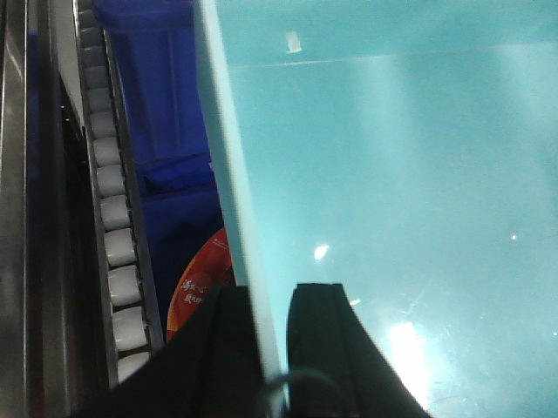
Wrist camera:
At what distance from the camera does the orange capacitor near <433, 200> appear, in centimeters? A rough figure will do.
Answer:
not found
